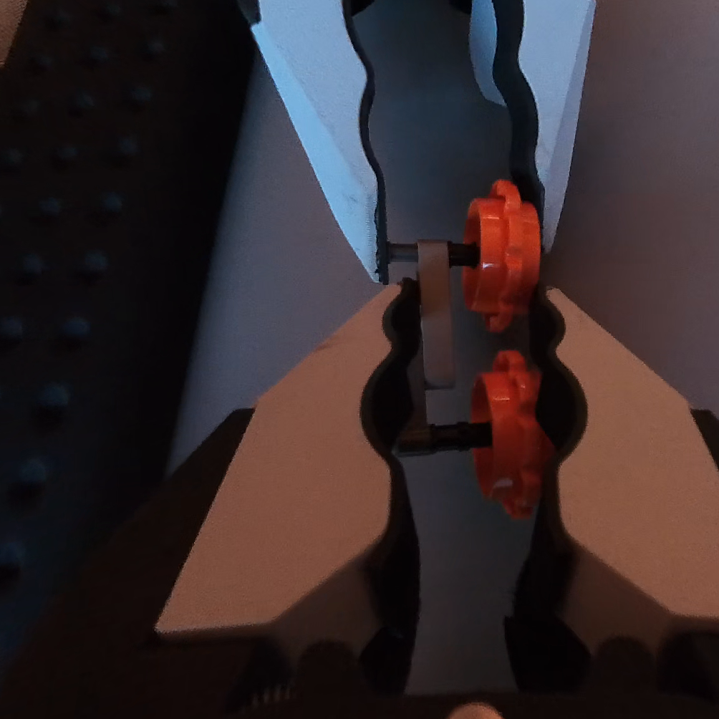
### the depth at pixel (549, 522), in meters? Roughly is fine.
Its depth is about 0.07 meters.

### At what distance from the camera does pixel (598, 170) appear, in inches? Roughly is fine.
It's about 7 inches away.

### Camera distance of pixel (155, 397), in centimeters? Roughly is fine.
Roughly 19 centimeters.

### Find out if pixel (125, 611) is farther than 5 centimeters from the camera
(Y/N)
Y.

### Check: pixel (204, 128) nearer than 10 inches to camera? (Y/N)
Y.

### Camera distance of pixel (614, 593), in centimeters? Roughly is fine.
6 centimeters.

